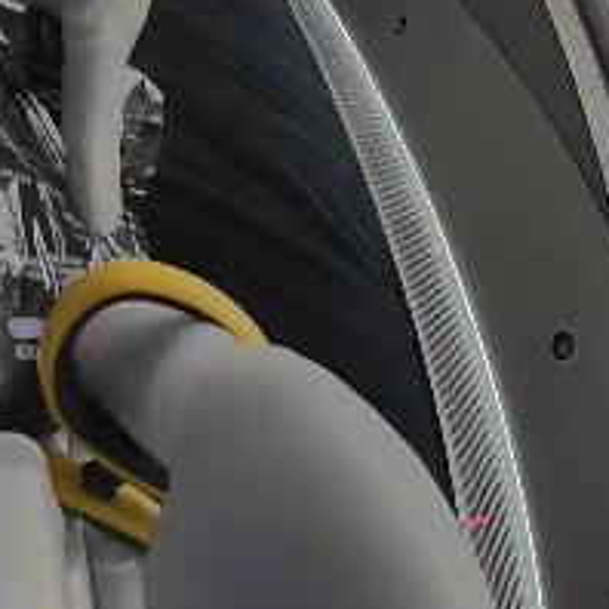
In this picture, how far from the camera is the spot at pixel x=502, y=158 in m? Round it. Just the number. 1.5
I want to know how far the spot at pixel x=376, y=213 is from the camera. Answer in m. Round it. Just the number. 1.8
how far is it the spot at pixel x=376, y=158 to the spot at pixel x=404, y=361
Answer in m. Round it. Just the number. 0.8
Let me know the depth of the spot at pixel x=376, y=158. Answer in m. Round it. Just the number. 1.9
By how much does the camera's distance to the spot at pixel x=404, y=361 exceed its distance to the spot at pixel x=315, y=284 in m? Round it. Just the number. 0.2
